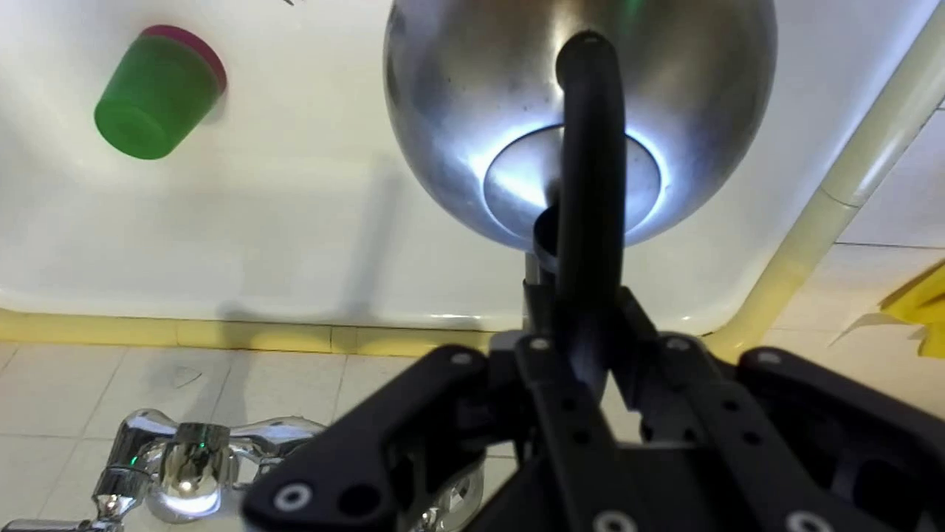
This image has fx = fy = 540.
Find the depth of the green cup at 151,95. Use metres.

approximately 0.423 m

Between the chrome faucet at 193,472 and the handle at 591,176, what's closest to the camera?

the handle

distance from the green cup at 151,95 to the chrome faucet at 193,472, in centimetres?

approximately 28.5 cm

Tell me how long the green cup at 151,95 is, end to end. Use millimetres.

approximately 116 mm

